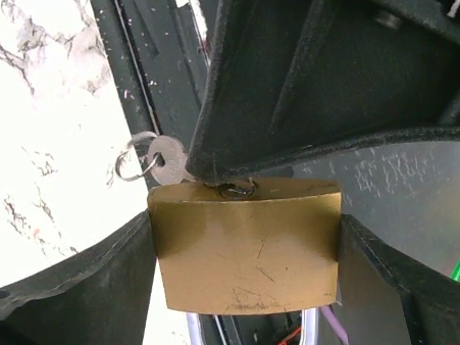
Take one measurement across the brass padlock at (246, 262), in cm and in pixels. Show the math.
Actual size ≈ 4.5 cm
Edges: (244, 192), (248, 314)
Size in pixels = sqrt((248 - 244)^2 + (314 - 192)^2) = 122 px
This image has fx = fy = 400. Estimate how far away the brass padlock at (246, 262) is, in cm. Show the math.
Depth = focal length * actual size / size in pixels = 400 * 4.5 / 122 = 14.8 cm
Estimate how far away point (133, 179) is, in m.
0.337
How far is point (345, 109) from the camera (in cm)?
10.7
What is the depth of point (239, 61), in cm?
11.4
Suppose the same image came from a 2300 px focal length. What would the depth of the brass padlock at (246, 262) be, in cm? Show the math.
Depth = focal length * actual size / size in pixels = 2300 * 4.5 / 122 = 84.8 cm
